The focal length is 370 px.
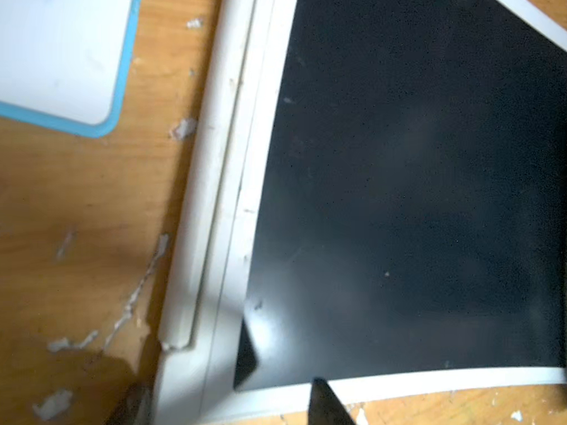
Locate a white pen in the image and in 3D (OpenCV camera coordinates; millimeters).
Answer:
(230, 77), at (-14, -33, 94)

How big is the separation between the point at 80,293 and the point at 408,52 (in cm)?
12.1

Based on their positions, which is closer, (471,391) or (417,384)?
(417,384)

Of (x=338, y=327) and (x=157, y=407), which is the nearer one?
(x=157, y=407)

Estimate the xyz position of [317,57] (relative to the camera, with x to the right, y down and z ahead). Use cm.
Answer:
(0.9, -4.2, 10.9)

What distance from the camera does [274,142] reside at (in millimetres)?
104

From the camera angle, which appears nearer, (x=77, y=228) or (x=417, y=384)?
(x=77, y=228)

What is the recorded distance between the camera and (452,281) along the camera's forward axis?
0.524ft

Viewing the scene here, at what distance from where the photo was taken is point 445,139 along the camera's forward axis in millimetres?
147

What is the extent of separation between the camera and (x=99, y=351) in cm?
8.7

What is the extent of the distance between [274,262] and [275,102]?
4.2 centimetres

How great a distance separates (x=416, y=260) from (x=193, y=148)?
92 millimetres

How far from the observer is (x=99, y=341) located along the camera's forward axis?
8.7cm

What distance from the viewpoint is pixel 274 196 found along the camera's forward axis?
10.7 centimetres

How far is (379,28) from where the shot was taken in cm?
12.2

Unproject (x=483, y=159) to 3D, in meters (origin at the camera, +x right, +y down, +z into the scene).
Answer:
(0.076, -0.020, 0.162)

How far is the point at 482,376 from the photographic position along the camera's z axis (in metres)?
0.182
